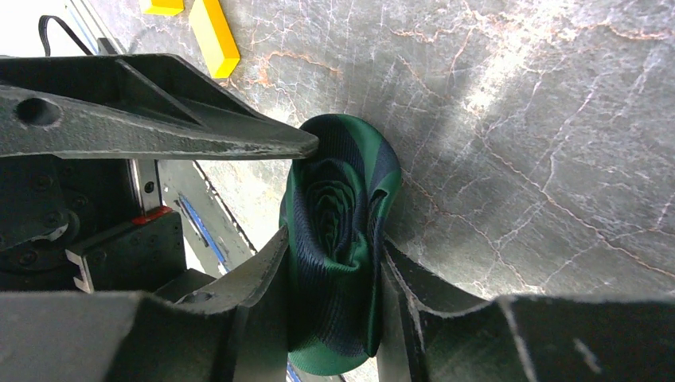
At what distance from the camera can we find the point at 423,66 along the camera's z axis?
13.9cm

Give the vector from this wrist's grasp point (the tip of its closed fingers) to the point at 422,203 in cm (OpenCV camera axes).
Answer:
(4.1, -1.2, 0.7)

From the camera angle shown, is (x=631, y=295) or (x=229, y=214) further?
(x=229, y=214)

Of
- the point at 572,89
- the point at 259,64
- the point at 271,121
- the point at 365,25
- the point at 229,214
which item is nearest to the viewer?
the point at 572,89

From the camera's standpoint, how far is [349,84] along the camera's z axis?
17.0 cm

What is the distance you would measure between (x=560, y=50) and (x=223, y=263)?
32.5 cm

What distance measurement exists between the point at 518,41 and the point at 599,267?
79 millimetres

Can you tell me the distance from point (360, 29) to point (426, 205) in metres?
0.086

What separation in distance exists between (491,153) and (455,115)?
2.0 cm

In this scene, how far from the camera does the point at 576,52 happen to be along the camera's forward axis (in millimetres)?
102

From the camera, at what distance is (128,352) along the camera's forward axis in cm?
3.5

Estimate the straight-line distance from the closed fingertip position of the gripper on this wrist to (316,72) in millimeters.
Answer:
88

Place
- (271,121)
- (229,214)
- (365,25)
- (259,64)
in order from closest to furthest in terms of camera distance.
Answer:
1. (271,121)
2. (365,25)
3. (259,64)
4. (229,214)

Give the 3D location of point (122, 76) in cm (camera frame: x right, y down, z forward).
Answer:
(-8.0, -4.4, 12.9)

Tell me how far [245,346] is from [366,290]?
0.171ft

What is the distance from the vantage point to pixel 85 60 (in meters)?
0.118

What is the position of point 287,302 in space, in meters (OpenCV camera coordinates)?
(-0.016, 0.037, 0.116)

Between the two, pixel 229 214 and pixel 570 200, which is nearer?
pixel 570 200

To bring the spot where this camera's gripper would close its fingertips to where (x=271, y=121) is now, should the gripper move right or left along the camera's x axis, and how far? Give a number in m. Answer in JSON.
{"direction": "left", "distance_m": 0.023}

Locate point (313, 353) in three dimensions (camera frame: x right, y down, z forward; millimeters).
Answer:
(-7, 53, 113)

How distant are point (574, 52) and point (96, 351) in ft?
0.429

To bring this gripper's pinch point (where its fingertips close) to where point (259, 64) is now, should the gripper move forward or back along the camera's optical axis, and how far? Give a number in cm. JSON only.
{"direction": "forward", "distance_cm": 7.1}

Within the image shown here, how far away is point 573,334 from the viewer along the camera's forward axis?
0.031 meters

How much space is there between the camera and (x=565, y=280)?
12.0 centimetres

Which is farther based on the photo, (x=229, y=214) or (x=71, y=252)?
(x=229, y=214)

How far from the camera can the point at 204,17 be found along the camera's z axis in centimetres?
23.2

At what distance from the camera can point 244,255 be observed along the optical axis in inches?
12.15
